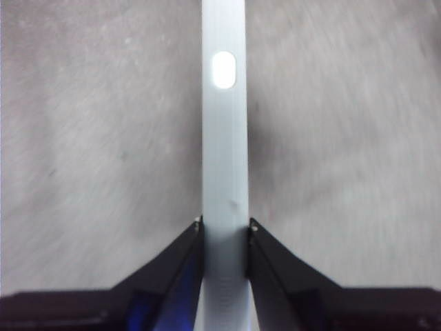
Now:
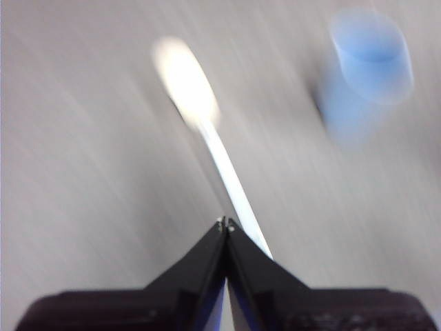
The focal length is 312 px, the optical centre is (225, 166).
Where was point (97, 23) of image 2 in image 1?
out of view
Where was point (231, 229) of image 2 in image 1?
on the gripper
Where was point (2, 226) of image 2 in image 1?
[36, 121]
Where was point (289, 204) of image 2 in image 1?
[357, 147]
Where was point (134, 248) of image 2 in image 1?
[170, 167]
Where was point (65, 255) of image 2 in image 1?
[99, 162]
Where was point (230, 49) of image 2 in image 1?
out of view
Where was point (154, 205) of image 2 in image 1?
[198, 123]
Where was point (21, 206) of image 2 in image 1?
[57, 102]
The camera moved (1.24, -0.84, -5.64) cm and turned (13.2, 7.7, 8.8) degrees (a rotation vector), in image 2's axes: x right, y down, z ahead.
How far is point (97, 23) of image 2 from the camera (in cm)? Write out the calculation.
In image 1: out of view, so can't triangulate
Depth: about 53.3 cm
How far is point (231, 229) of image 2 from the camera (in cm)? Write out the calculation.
In image 1: it moves with the camera, so can't triangulate
Depth: about 11.8 cm
